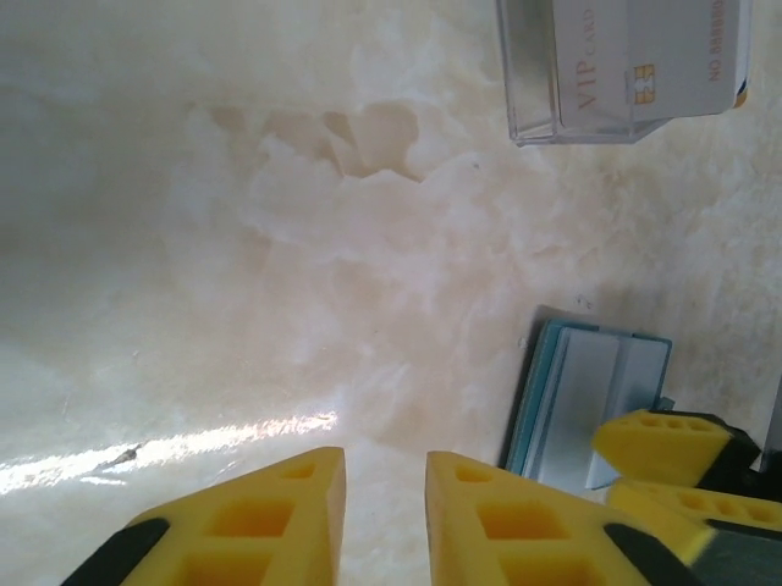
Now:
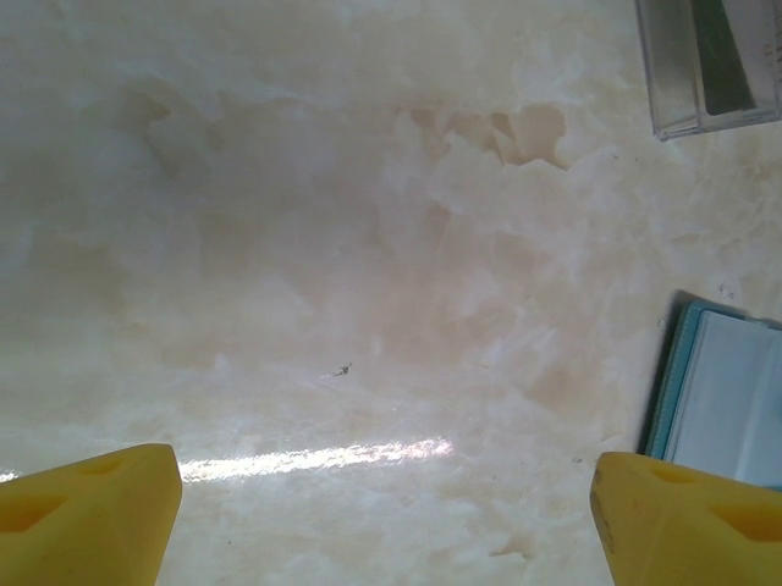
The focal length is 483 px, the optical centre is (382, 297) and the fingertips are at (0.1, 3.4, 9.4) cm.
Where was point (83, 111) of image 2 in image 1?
out of view
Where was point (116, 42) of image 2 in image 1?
out of view
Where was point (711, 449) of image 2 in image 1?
[565, 464]
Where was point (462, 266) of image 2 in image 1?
[290, 308]
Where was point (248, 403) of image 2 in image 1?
out of view
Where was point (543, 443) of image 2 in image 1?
[396, 488]
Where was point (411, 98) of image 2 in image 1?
[209, 91]
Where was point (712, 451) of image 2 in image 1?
[565, 465]
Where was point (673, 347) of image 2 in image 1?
[533, 365]
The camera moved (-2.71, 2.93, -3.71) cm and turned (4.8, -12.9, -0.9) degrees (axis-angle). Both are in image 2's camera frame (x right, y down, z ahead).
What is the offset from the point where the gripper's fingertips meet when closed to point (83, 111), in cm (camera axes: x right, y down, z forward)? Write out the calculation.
Same point in image 1: out of view, so can't triangulate
Depth ≈ 14.2 cm
Right of the camera = (x - centre x) × depth / focal length = (83 - 382) × 14.2 / 483 = -8.8 cm
Down from the camera = (y - centre y) × depth / focal length = (111 - 297) × 14.2 / 483 = -5.5 cm
From the fingertips = (right, down, depth) - fingertips = (-8.8, -5.5, 14.2) - (0.1, 3.4, 9.4) = (-8.9, -8.9, 4.8) cm
Between the fingers? no
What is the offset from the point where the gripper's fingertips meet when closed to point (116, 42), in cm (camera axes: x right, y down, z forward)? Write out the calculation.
Same point in image 1: out of view, so can't triangulate
Depth ≈ 14.3 cm
Right of the camera ≈ -8.0 cm
Down from the camera ≈ -7.7 cm
From the fingertips = (right, down, depth) - fingertips = (-8.0, -7.7, 14.3) - (0.1, 3.4, 9.4) = (-8.1, -11.1, 4.9) cm
Between the fingers? no
